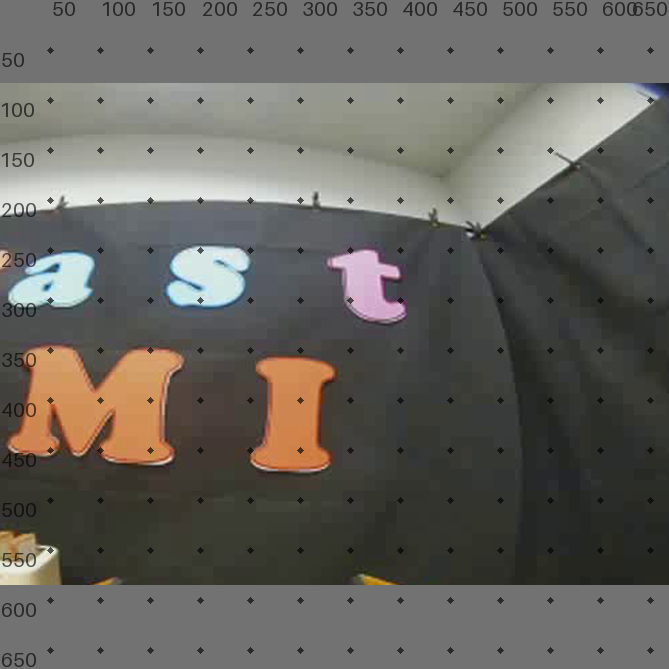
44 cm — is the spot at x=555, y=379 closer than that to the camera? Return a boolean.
false
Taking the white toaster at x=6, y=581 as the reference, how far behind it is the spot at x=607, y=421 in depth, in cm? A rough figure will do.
43
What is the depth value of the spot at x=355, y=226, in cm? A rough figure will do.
118
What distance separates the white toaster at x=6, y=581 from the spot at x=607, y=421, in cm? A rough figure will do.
112
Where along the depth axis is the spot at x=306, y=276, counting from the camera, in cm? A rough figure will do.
106
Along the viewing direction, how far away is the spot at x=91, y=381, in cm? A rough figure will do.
81
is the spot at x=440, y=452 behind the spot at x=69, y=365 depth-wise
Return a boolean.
true
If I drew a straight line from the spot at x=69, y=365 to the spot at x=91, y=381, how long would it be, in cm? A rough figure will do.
7
